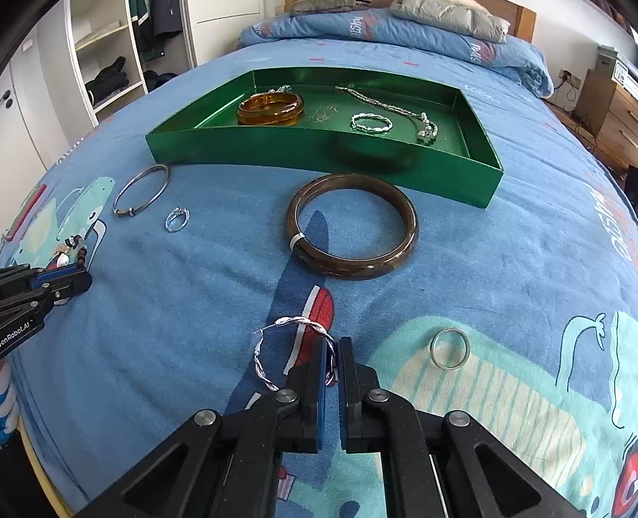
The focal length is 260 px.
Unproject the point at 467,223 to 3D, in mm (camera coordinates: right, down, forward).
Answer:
(96, -24, 150)

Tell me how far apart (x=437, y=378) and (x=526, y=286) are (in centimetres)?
8.4

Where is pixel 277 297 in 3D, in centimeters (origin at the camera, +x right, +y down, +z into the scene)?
(-2.1, 1.9, 12.6)

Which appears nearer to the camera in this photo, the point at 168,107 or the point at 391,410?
the point at 391,410

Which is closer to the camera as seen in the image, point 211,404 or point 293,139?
point 211,404

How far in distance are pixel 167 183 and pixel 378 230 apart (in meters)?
0.185

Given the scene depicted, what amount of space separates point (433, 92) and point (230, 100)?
0.269m

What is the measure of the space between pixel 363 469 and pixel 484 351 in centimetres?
7.9

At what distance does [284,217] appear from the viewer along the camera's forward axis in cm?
15.6

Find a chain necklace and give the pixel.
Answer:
(393, 109)

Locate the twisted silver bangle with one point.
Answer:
(283, 348)

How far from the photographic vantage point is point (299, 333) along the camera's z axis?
11.6 centimetres

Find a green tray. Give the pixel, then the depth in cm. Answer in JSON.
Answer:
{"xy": [473, 115], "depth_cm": 19.3}

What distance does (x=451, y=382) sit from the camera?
98mm

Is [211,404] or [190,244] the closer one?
[211,404]

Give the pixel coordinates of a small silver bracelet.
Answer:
(371, 123)

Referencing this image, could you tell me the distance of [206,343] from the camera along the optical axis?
11.6 cm

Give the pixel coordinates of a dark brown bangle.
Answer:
(353, 225)

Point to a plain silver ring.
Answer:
[450,348]

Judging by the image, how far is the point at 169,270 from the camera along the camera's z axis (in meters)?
0.143

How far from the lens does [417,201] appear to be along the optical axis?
0.162 metres

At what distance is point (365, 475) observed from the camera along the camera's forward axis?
7.9 cm

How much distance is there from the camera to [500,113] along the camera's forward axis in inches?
12.85
